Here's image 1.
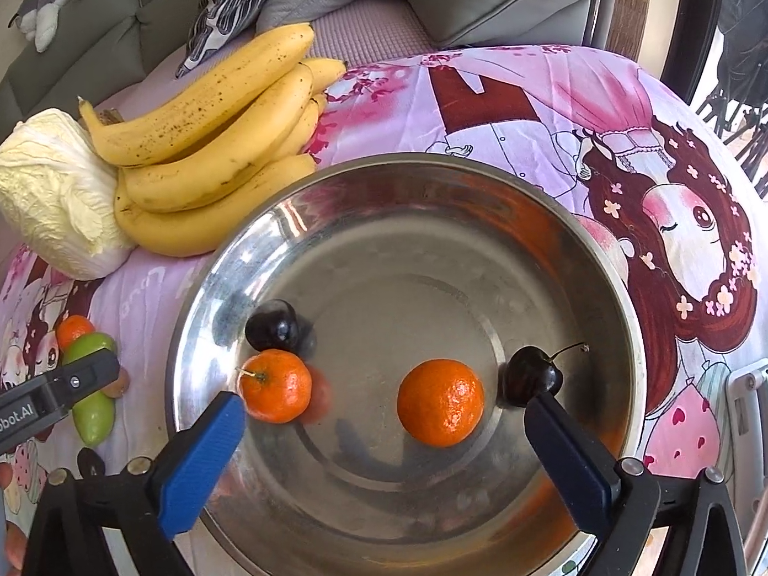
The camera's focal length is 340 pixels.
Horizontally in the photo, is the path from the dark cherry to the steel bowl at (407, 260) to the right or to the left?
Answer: Left
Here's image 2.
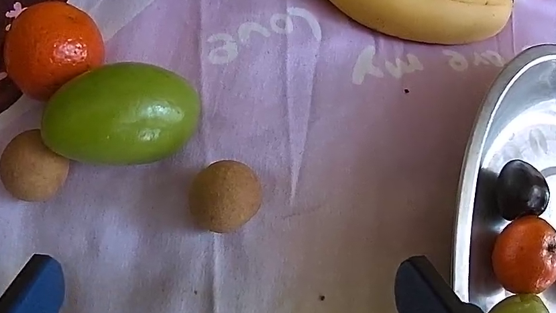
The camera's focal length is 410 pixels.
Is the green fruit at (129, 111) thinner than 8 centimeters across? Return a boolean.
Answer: True
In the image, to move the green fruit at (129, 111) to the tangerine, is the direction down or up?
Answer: Up
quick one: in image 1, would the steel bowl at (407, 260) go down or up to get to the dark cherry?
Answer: Down
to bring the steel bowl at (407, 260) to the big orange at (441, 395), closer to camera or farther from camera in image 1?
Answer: Closer
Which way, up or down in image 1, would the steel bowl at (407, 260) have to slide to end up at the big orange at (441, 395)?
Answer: Down
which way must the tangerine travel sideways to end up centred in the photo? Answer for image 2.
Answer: Right
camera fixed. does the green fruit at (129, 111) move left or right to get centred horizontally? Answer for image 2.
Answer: Right
